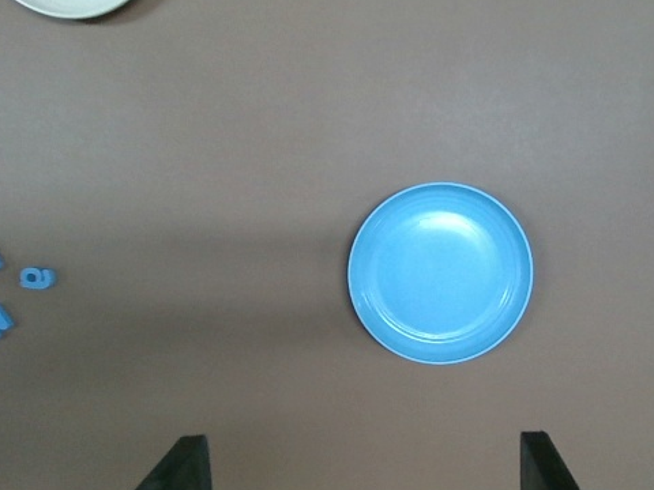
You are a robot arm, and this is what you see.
> Estimate the distance between the fingertips and the blue plate at pixel (442, 272). Don't use digits.
forty-two centimetres
